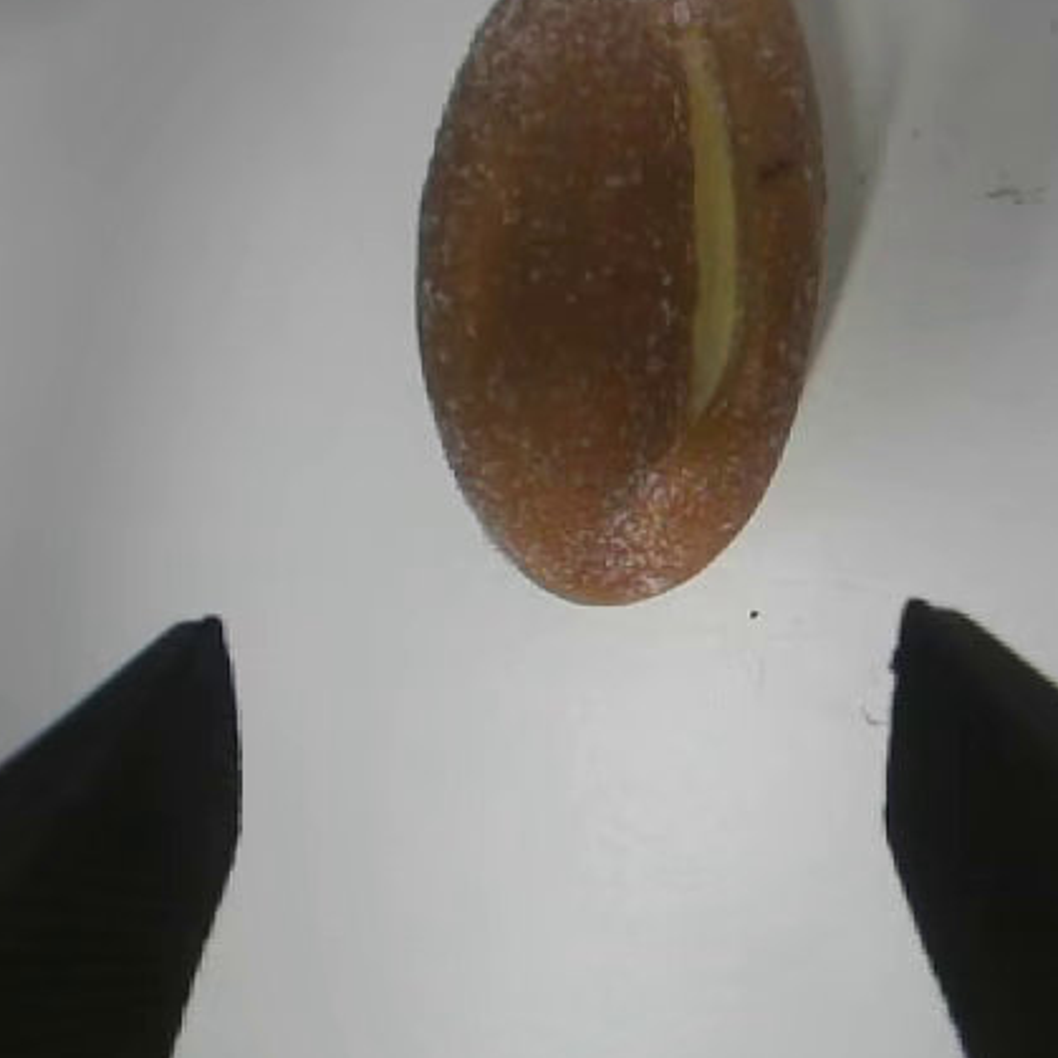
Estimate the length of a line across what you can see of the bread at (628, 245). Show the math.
Physical size ≈ 6.1 cm
Edges: (419, 236), (820, 254)
Size in pixels = √((820 - 419)² + (254 - 236)²) = 401 px
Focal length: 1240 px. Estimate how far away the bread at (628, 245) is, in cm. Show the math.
Depth = focal length × physical size / size in pixels = 1240 × 6.1 / 401 = 18.9 cm
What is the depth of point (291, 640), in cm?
26.1
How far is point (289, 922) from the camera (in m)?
0.268
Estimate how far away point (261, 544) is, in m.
0.260
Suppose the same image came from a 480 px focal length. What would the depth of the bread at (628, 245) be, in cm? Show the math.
Depth = focal length × physical size / size in pixels = 480 × 6.1 / 401 = 7.3 cm
